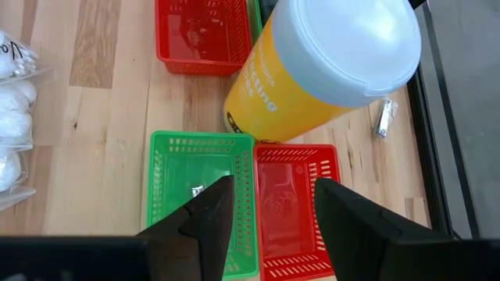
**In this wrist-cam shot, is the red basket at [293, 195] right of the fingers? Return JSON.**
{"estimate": true}

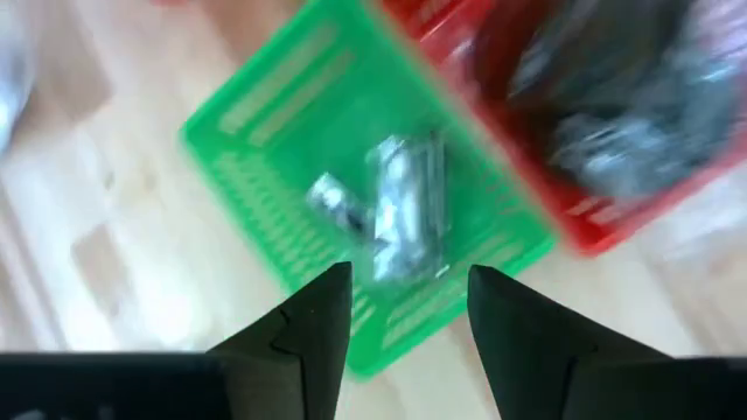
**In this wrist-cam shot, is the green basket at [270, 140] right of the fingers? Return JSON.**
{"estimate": false}

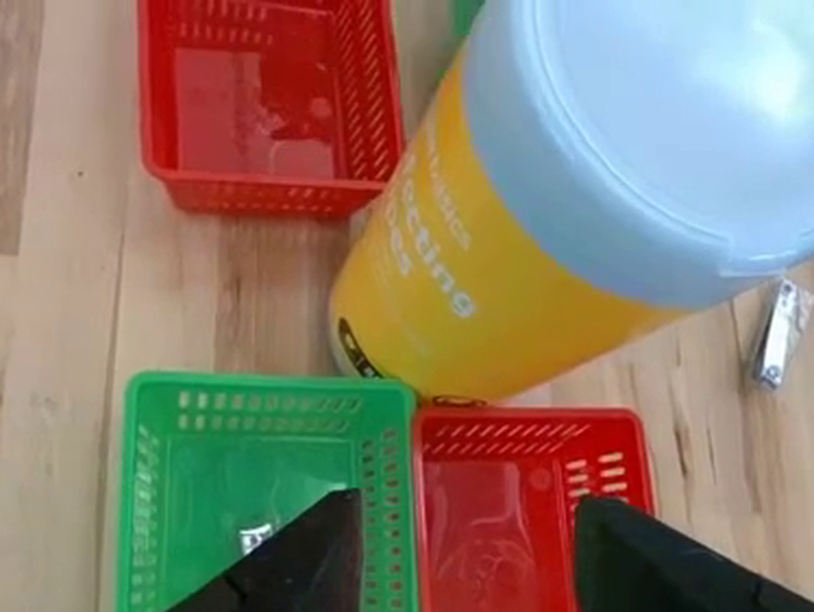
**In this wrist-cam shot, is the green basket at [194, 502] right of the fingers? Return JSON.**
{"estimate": false}

